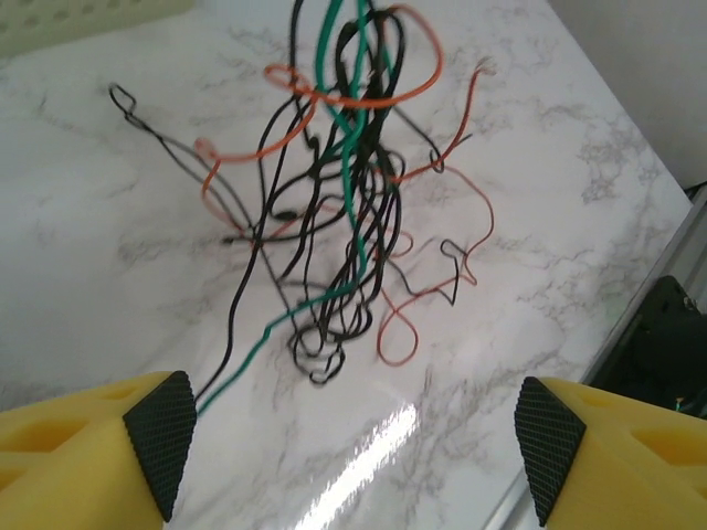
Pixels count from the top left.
Q1. From where the fingers are now, what move reaches the pale green basket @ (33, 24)? Give all three directions. (in cm)
A1. left: 17.2, then up: 7.3, then forward: 18.6

